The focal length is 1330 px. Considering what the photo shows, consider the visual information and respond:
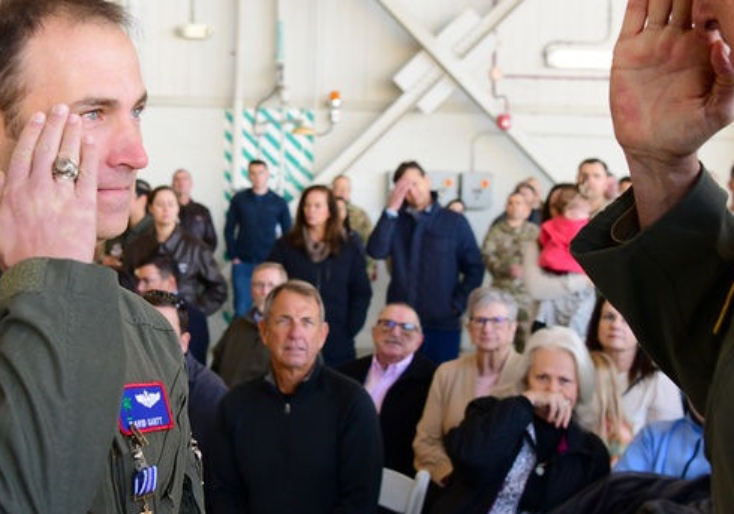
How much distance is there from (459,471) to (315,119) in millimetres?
7179

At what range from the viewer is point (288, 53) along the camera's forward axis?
11.4 metres

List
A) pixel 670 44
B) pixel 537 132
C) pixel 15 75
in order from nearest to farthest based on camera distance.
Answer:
pixel 670 44 < pixel 15 75 < pixel 537 132

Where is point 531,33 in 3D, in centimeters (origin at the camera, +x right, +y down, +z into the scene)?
(141, -192, 1134)

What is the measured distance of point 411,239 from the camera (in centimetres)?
963

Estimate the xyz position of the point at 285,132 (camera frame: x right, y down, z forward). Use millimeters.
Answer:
(-691, -1061, 11409)

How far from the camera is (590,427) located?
4790mm

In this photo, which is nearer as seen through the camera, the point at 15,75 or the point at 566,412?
the point at 15,75

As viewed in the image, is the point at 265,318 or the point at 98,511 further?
the point at 265,318

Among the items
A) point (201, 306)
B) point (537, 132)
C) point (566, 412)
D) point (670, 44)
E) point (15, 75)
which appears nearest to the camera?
point (670, 44)

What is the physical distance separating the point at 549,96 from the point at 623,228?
9.99 m

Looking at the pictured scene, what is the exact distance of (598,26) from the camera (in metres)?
11.4

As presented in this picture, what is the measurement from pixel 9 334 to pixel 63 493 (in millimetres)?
187

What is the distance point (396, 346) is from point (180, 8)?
6337 millimetres

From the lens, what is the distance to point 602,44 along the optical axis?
1138 centimetres

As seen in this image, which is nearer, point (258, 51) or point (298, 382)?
point (298, 382)

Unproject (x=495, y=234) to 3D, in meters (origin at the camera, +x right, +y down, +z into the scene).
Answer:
(0.94, -0.16, 9.76)

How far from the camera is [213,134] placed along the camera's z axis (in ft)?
37.6

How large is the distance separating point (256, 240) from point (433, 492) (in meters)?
5.87

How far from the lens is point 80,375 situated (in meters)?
1.55

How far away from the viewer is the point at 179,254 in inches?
360

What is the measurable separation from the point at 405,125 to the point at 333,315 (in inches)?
115

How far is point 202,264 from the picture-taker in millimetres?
9225
